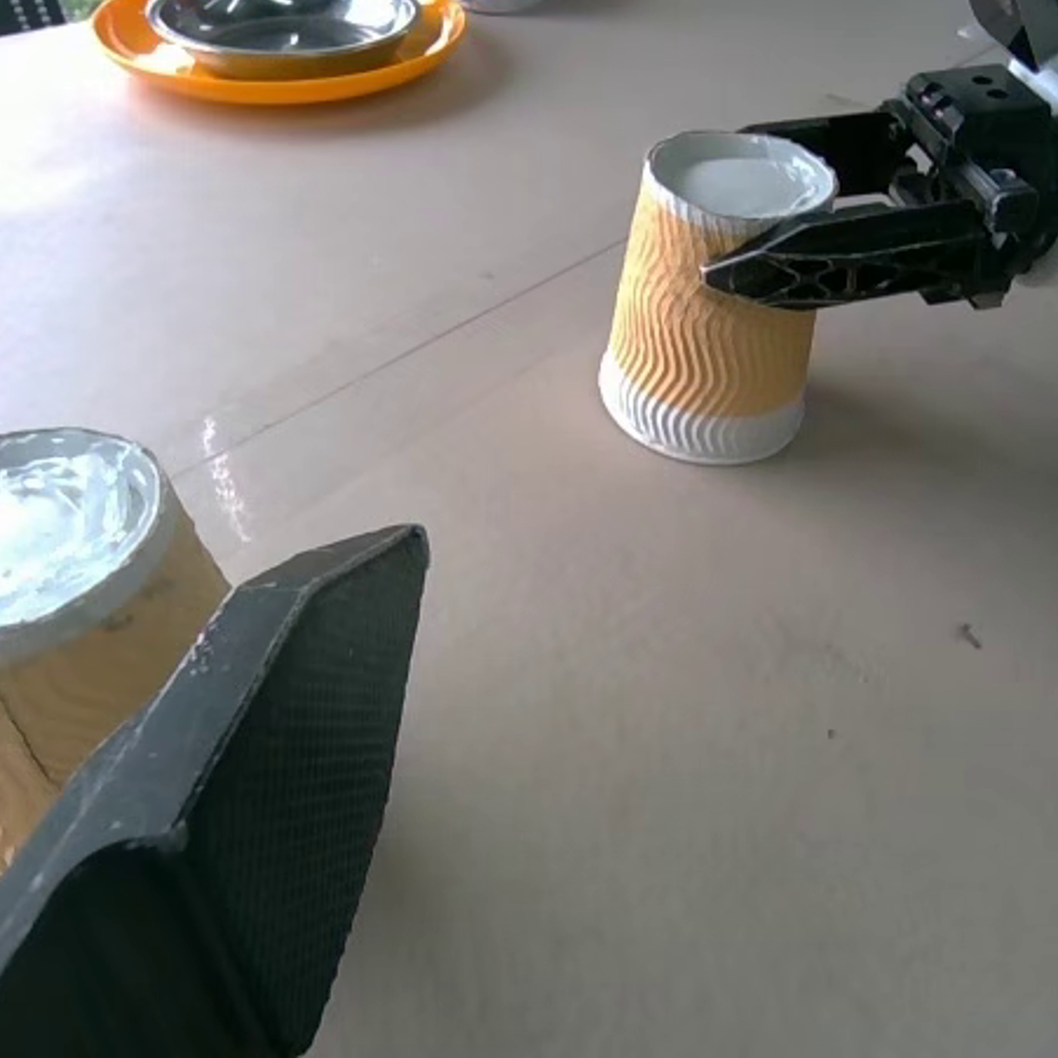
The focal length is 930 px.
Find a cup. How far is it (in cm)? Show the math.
Location: (702, 367)
Edges: (691, 461), (739, 134)
Apparent size = sqrt((739 - 691)^2 + (461 - 134)^2) = 331 px
Physical size ≈ 10.3 cm
Depth = focal length * physical size / apparent size = 930 * 10.3 / 331 = 28.9 cm
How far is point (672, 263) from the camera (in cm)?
27.0
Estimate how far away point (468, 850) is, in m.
0.206
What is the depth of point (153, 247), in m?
0.378
